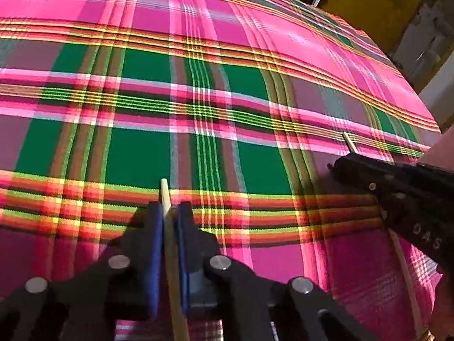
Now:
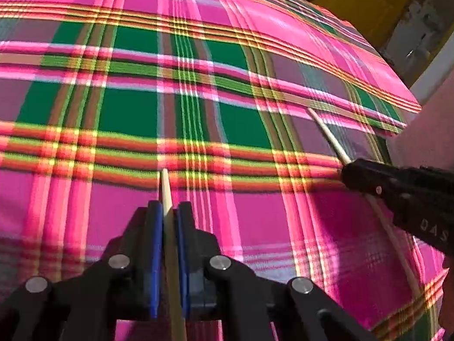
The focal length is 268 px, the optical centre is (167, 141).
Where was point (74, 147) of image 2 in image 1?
[79, 203]
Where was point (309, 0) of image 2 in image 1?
[321, 6]
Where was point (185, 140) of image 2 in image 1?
[202, 191]
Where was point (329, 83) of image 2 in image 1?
[350, 107]
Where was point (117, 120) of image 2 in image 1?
[127, 169]
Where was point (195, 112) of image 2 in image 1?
[212, 155]
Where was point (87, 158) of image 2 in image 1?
[94, 215]
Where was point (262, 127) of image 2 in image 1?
[282, 169]
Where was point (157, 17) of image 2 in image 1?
[169, 38]
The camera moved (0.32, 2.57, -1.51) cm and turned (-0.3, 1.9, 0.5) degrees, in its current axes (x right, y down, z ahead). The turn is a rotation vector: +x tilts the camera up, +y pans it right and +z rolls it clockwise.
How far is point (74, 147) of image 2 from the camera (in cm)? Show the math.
In image 1: (79, 203)
Lens distortion: too large to triangulate
Depth ≈ 13.4 cm
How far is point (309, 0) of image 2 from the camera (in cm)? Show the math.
In image 1: (321, 6)
Lens distortion: too large to triangulate
Depth ≈ 119.9 cm
